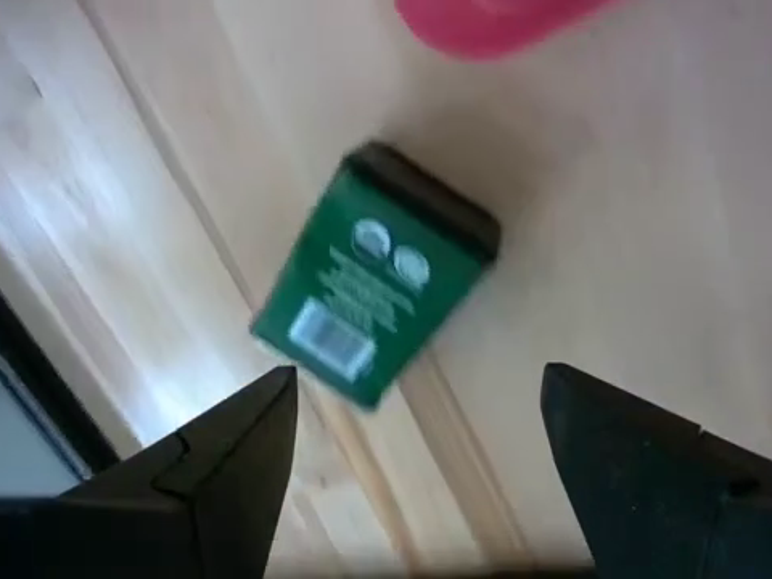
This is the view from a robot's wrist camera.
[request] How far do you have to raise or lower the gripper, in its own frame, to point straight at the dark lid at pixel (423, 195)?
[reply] Up 0.029m.
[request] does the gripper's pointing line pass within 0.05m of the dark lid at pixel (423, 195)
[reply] Yes.
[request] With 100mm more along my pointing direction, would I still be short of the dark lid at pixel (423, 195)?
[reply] No.
